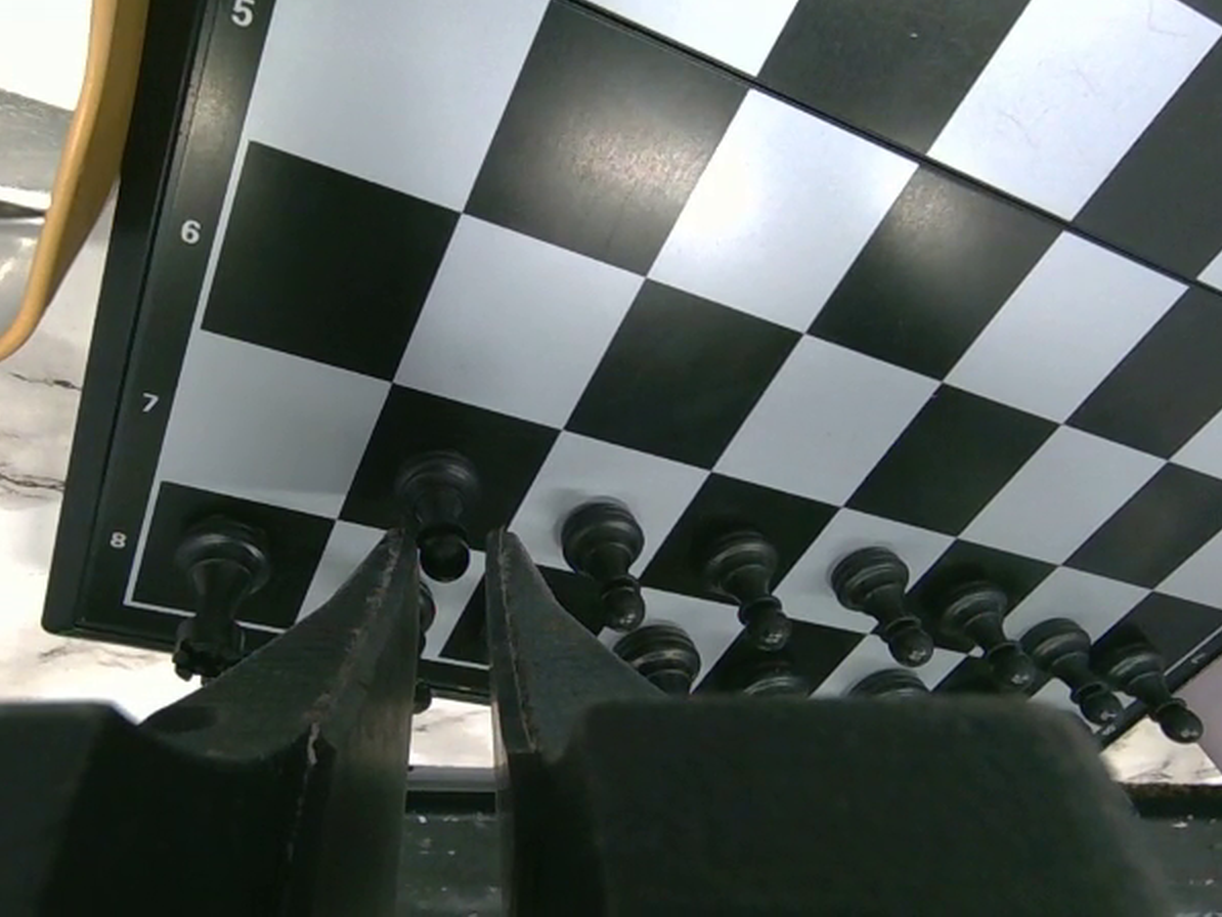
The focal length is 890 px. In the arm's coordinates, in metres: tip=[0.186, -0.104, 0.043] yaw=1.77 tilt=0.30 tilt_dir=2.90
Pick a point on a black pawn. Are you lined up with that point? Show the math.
Black pawn: at (443, 492)
Where the gripper would land: (446, 509)
Error right in the image ≈ -0.001 m
Error up in the image ≈ 0.002 m
Image right, in the arm's axes = (cos(yaw), sin(yaw)) = (cos(1.77), sin(1.77)) = (-0.198, 0.980)
Image up, in the arm's axes = (-sin(yaw), cos(yaw)) = (-0.980, -0.198)
Move = error right * image right + error up * image up = -0.001 * (-0.198, 0.980) + 0.002 * (-0.980, -0.198) = (-0.002, -0.001) m
Goal = tip + move = (0.186, -0.104) + (-0.002, -0.001) = (0.184, -0.105) m
Length of the move = sqrt((-0.002)^2 + (-0.001)^2) = 0.002 m
Lined up (within 0.02 m)? 0.002 < 0.02, so yes
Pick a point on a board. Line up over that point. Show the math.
Board: at (764, 224)
Where the gripper would land: (446, 509)
Error right in the image ≈ 0.052 m
Error up in the image ≈ 0.049 m
Image right, in the arm's axes = (cos(yaw), sin(yaw)) = (cos(1.77), sin(1.77)) = (-0.198, 0.980)
Image up, in the arm's axes = (-sin(yaw), cos(yaw)) = (-0.980, -0.198)
Move = error right * image right + error up * image up = 0.052 * (-0.198, 0.980) + 0.049 * (-0.980, -0.198) = (-0.058, 0.041) m
Goal = tip + move = (0.186, -0.104) + (-0.058, 0.041) = (0.128, -0.063) m
Length of the move = sqrt((-0.058)^2 + 0.041^2) = 0.071 m
Lined up to begin with (within 0.02 m)? 0.071 >= 0.02, so no
